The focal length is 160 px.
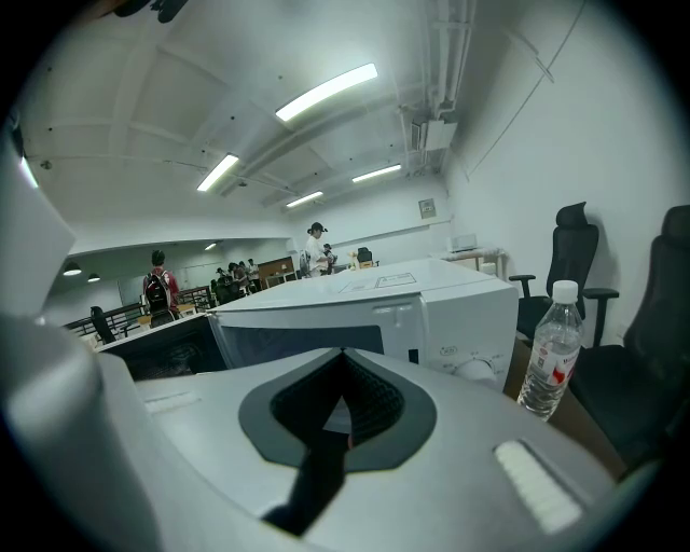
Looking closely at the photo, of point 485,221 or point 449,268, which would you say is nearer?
point 449,268

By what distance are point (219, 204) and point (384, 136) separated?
451.3 cm

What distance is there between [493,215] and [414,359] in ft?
9.570

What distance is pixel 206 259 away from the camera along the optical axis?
164.48 inches

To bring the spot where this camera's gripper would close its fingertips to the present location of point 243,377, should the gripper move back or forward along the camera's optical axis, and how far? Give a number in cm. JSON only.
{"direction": "back", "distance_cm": 4.5}

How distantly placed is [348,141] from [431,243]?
133.49 inches

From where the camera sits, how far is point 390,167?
134.46 inches

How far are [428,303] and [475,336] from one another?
0.051 metres

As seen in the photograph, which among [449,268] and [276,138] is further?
[276,138]

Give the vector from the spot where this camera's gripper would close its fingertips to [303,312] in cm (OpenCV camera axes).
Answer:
(-4.3, -0.5, 7.6)

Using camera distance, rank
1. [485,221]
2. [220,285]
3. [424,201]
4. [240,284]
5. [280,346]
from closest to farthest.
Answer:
1. [280,346]
2. [485,221]
3. [220,285]
4. [240,284]
5. [424,201]

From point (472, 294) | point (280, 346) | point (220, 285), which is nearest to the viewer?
point (472, 294)

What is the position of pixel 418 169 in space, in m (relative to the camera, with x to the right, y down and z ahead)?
(2.062, -2.882, 3.978)

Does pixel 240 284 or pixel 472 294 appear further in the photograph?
pixel 240 284

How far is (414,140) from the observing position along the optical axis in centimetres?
250.7

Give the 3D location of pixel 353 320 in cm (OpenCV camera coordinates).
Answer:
(0.7, 5.2, 16.7)

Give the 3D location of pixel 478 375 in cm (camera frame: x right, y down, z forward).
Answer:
(10.8, 8.6, 9.8)

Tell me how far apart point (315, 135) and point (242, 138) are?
56.47 inches

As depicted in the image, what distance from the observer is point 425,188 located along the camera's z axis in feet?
13.675

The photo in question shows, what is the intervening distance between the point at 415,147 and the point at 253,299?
3919mm

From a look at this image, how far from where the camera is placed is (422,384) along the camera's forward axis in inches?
2.38

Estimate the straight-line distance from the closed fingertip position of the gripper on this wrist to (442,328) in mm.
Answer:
84

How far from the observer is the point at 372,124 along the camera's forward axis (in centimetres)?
248.1

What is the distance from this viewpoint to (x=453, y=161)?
282.3 centimetres

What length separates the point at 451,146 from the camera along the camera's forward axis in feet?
8.668

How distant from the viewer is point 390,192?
4.487m

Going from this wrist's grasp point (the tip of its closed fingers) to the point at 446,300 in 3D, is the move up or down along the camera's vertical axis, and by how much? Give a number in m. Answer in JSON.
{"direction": "up", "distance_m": 0.031}
